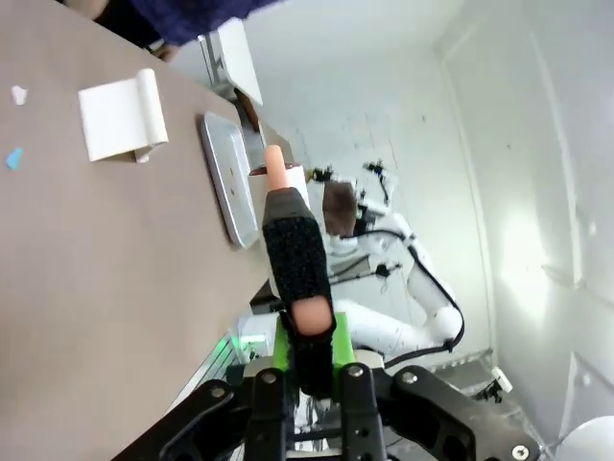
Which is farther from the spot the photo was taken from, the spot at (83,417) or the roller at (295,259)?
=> the spot at (83,417)
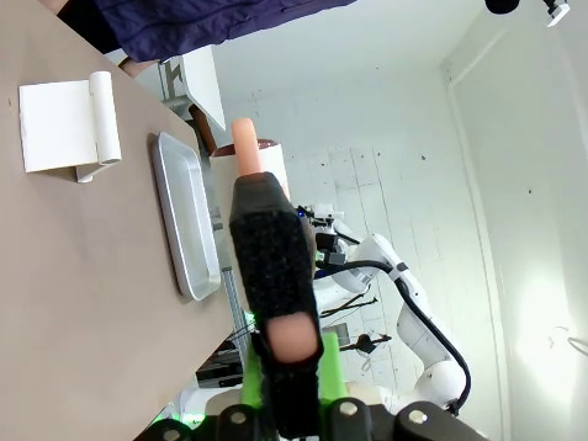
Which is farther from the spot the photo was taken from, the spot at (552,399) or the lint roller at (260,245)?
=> the spot at (552,399)
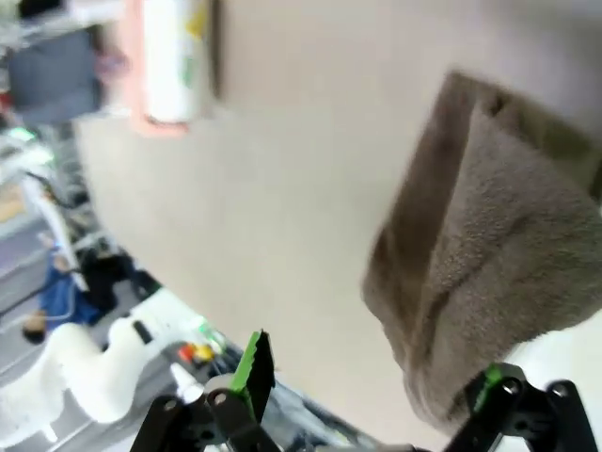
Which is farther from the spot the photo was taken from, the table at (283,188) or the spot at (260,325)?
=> the spot at (260,325)
